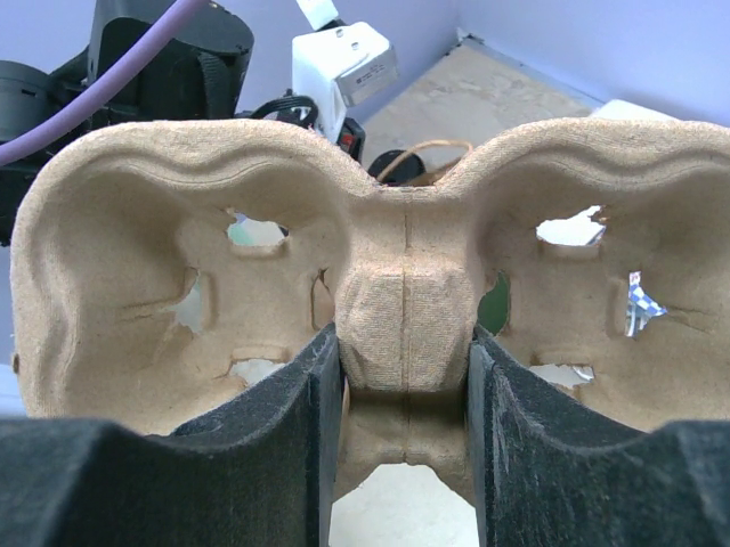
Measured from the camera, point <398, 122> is 84.5 centimetres away.
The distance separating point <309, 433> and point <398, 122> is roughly 81.3 centimetres.
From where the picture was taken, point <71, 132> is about 25.4 centimetres away.
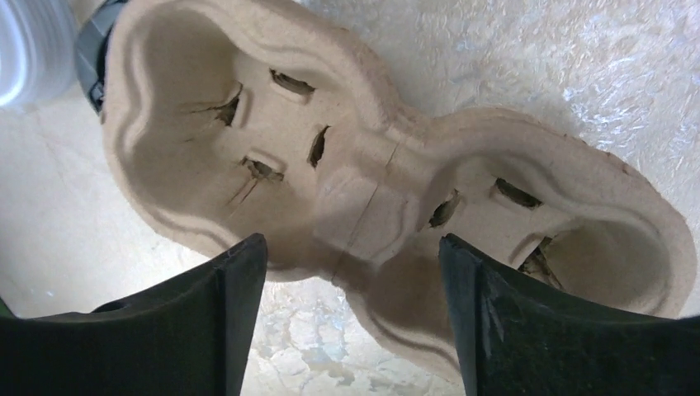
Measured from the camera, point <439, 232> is 15.4 centimetres away.
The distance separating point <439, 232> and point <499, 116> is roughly 6.0 centimetres.
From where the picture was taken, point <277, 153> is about 17.3 centimetres away.
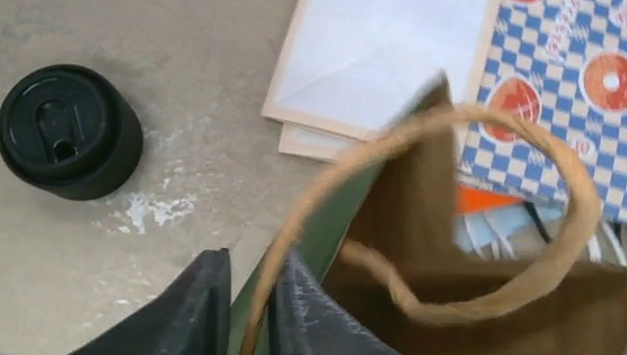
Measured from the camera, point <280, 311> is 9.9 centimetres away.
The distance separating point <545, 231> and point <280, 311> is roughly 36.1 centimetres.
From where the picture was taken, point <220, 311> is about 11.0 centimetres away.
